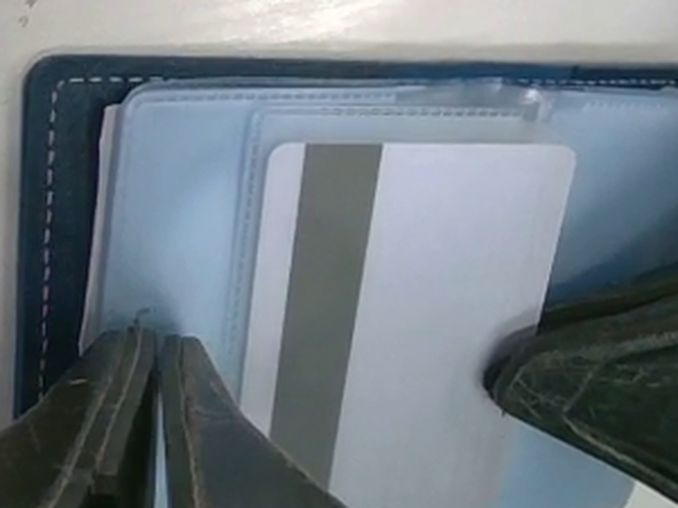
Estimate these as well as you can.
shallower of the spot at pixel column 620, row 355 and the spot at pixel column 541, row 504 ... spot at pixel column 620, row 355
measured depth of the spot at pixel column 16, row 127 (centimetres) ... 13
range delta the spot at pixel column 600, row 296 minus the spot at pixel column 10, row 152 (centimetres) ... 6
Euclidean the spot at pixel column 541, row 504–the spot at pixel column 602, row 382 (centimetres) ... 5
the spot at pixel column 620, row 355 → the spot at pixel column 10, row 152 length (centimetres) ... 10
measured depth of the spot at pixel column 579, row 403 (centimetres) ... 17
